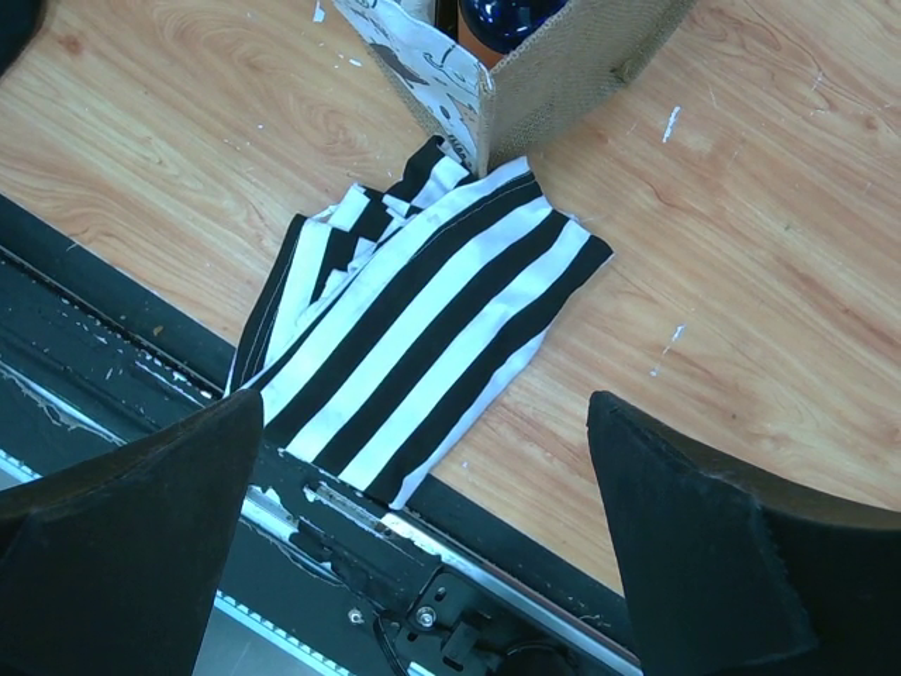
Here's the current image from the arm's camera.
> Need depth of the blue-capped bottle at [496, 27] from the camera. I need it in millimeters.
That's 244 millimeters.
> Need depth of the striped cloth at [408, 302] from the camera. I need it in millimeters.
That's 362 millimeters.
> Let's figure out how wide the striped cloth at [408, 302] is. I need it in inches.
Probably around 9.6 inches.
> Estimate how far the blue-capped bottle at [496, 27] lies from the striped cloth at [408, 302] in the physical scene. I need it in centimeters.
The distance is about 17.2 centimeters.
